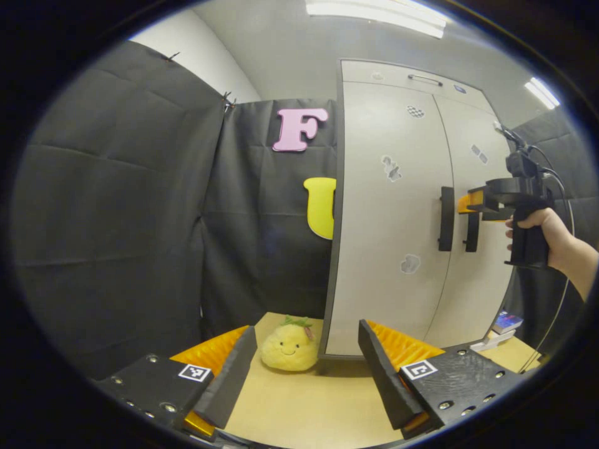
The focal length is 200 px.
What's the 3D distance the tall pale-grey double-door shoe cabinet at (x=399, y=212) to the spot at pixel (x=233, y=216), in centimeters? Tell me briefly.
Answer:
Straight line: 74.3 cm.
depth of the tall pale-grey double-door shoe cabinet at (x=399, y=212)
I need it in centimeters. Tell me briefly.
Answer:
About 36.8 cm.
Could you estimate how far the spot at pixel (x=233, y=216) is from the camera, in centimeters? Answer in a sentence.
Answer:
The depth is 90.2 cm.
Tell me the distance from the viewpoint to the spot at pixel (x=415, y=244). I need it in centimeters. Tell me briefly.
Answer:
Close to 36.1 cm.
